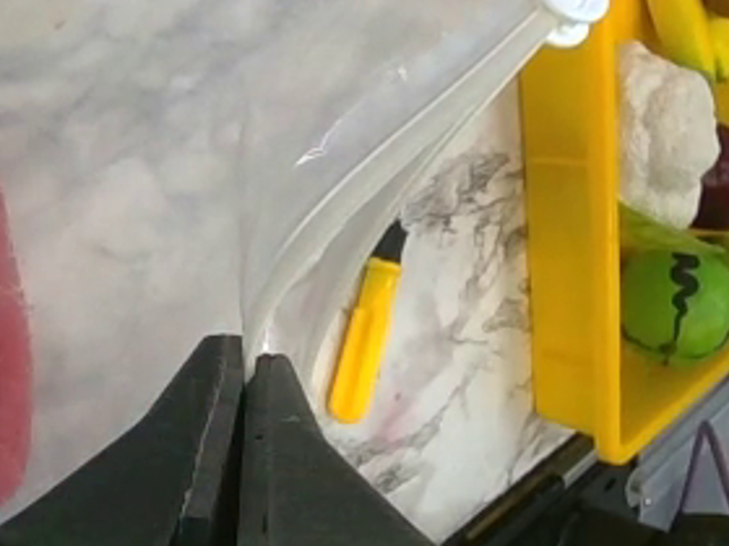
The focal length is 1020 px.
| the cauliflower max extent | 94 millimeters |
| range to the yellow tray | 607 millimeters |
